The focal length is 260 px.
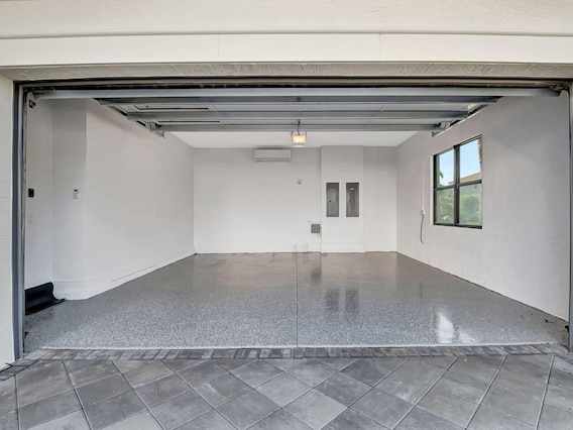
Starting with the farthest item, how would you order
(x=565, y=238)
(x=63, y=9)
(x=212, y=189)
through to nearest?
(x=212, y=189), (x=565, y=238), (x=63, y=9)

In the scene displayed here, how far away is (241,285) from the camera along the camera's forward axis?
4146 mm

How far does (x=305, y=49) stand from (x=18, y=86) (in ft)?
7.69

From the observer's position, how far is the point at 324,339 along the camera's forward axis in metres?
2.30

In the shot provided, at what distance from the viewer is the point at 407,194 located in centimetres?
632

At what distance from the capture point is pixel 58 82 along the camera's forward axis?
228 cm

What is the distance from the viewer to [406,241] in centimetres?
639

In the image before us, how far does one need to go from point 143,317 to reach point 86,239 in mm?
1549

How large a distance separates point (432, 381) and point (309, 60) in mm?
2394

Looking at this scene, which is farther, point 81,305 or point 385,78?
point 81,305

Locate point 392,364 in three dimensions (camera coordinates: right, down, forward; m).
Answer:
(0.80, 1.12, 1.88)

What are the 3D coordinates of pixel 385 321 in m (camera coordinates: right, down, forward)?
(1.05, 1.11, 2.63)

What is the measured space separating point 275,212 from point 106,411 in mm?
5872

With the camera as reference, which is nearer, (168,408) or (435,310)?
(168,408)

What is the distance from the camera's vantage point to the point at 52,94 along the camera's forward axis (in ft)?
7.91

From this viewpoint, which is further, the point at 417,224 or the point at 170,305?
the point at 417,224

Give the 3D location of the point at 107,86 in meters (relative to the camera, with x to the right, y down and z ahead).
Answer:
(-1.65, -1.19, 2.47)

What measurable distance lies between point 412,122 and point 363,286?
111 inches

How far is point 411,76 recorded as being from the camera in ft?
6.65

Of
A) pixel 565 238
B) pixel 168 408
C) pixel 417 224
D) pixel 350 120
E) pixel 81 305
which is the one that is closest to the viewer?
pixel 168 408

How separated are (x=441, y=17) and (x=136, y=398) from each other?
3263 mm

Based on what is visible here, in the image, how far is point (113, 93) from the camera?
243 cm

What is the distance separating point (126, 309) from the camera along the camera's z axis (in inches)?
125
